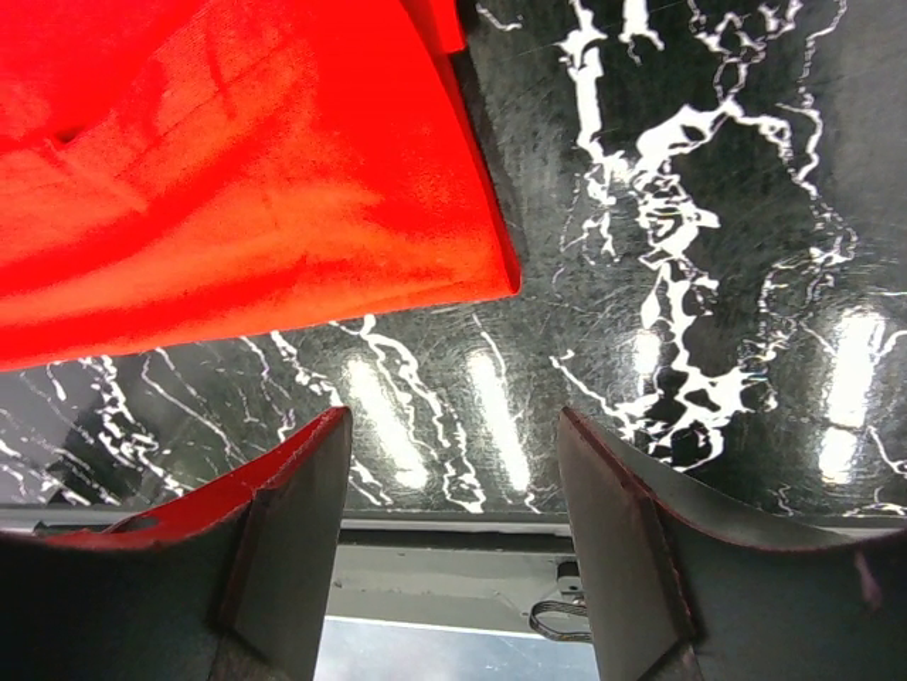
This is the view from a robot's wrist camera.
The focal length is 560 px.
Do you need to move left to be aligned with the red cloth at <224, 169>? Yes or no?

yes

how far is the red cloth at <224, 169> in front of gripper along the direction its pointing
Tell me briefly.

The approach-axis offset between the TCP and the red cloth at <224, 169> is 3.7 inches.

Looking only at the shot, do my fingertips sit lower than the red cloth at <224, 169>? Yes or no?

Yes.

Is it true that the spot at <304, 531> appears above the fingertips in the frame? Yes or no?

No.

